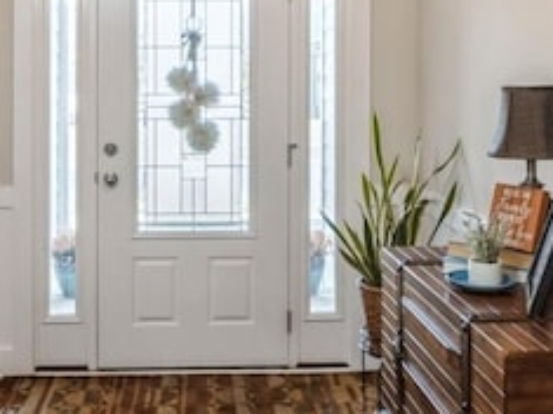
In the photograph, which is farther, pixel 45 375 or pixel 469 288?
pixel 45 375

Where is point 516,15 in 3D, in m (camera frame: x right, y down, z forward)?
(0.81, -0.66, 2.62)

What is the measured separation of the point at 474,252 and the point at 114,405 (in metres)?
2.08

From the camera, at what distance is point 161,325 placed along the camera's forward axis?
378cm

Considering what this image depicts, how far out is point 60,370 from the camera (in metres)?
3.74

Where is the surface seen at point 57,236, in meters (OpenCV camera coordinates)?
(-1.06, 0.14, 3.67)

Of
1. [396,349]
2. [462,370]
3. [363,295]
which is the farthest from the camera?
[363,295]

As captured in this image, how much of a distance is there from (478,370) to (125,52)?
2.48 metres

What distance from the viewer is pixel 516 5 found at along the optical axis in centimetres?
261

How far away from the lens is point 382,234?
11.7 feet

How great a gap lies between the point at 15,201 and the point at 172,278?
2.77ft

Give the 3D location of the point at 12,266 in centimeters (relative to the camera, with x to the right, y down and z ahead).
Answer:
(-127, 28, 364)

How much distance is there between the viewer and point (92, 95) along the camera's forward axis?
3.57 meters

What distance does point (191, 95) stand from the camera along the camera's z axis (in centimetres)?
361

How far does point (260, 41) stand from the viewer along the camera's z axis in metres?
3.61

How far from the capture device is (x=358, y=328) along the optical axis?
12.8 feet

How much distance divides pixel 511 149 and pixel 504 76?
70cm

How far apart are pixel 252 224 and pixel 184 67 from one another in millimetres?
834

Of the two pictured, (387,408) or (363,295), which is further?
(363,295)

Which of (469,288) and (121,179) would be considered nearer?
(469,288)

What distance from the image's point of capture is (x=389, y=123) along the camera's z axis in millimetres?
3764

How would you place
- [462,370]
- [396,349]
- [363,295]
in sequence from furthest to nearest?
[363,295] > [396,349] > [462,370]

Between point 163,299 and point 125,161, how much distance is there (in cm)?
70
